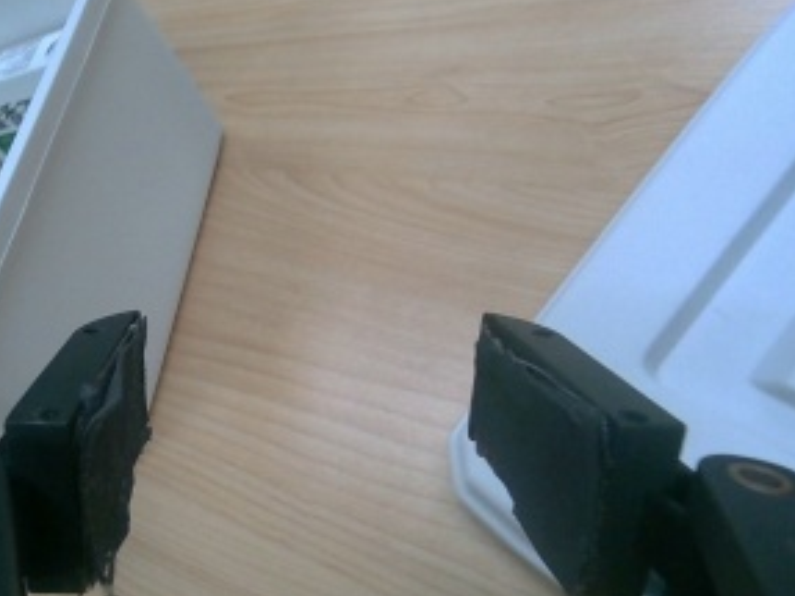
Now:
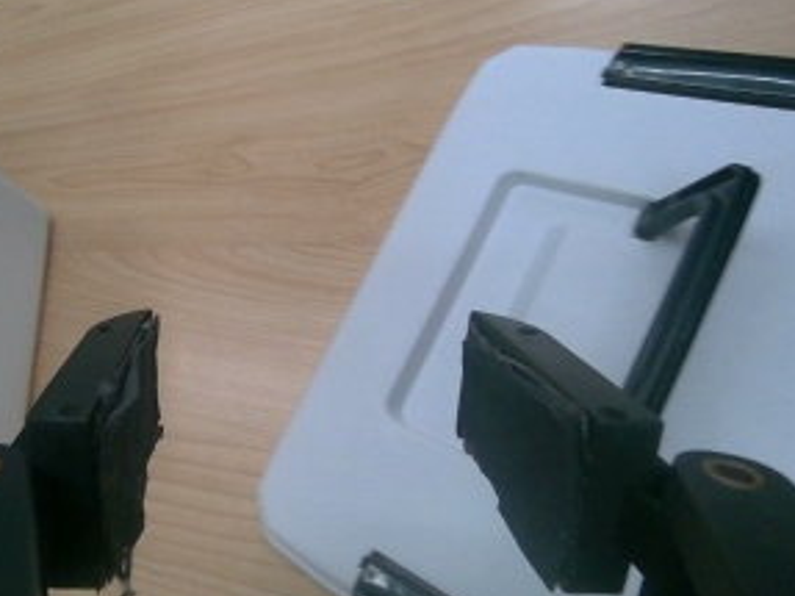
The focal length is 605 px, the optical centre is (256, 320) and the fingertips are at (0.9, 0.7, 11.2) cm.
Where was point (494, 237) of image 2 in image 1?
out of view
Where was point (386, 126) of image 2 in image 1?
[643, 65]
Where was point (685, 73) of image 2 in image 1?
out of view
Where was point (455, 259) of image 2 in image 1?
[750, 210]
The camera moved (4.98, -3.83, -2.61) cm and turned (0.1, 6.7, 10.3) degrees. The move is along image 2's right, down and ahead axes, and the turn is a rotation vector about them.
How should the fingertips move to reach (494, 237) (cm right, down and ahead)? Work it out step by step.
Same point in image 1: out of view, so can't triangulate
Depth ≈ 23.6 cm
Right of the camera = (x - centre x) · depth / focal length = (494 - 256) · 23.6 / 605 = 9.3 cm
Down from the camera = (y - centre y) · depth / focal length = (237 - 320) · 23.6 / 605 = -3.2 cm
Offset = (right, down, depth) - fingertips = (9.3, -3.2, 23.6) - (0.9, 0.7, 11.2) = (8.4, -3.9, 12.4) cm
Between the fingers? no
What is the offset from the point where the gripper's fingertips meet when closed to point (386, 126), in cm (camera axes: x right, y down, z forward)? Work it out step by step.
Same point in image 1: (643, 65)
Lens distortion: small
Corrected for the turn = (643, 65) rotated by (-0.1, -6.7, -10.3) degrees = (503, 26)
Shift in x = 503 - 386 = 117 px
Pixels from centre = 503 - 256 = 247 px
Depth = (focal length · move right - pixels from centre · move ahead) / shift = (605 · 4.98 - 247 · (-2.61)) / 117 = (3012.9 - (-644.67)) / 117 = 3657.57 / 117 = 31.3 cm
Right of the camera = (x - centre x) · depth / focal length = (386 - 256) · 31.3 / 605 = 6.7 cm
Down from the camera = (y - centre y) · depth / focal length = (126 - 320) · 31.3 / 605 = -10.0 cm
Offset = (right, down, depth) - fingertips = (6.7, -10.0, 31.3) - (0.9, 0.7, 11.2) = (5.8, -10.7, 20.1) cm
Between the fingers? no
